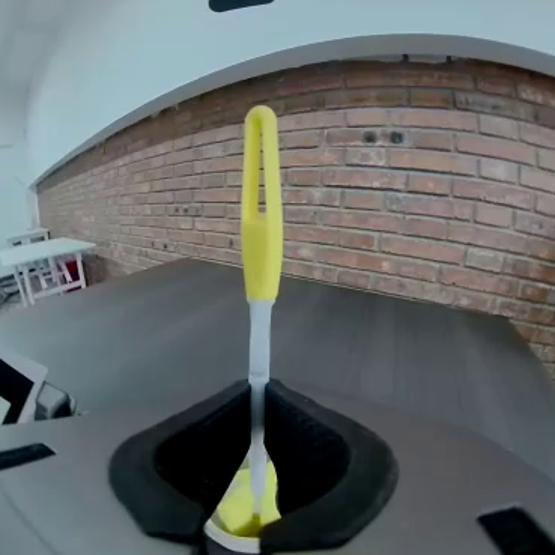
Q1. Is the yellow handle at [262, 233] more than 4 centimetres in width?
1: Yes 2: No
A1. 2: No

